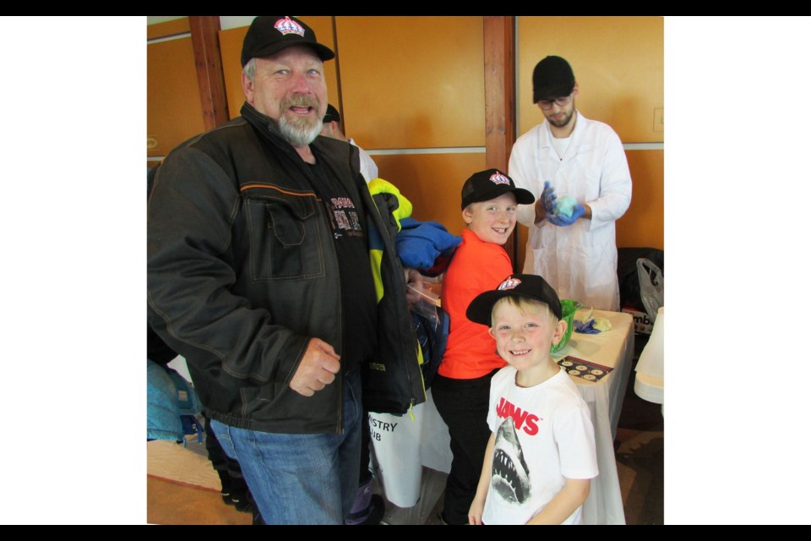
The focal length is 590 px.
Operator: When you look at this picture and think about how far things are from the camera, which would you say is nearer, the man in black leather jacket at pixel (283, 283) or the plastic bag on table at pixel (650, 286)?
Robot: The man in black leather jacket.
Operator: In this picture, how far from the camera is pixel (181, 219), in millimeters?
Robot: 1250 millimeters.
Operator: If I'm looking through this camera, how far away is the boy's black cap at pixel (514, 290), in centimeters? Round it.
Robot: 147 centimeters.
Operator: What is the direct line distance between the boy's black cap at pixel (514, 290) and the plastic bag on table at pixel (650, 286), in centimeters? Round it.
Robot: 146 centimeters.
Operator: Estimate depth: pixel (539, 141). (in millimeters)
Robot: 2822 millimeters.
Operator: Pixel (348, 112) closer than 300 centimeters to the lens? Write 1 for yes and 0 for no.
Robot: 0
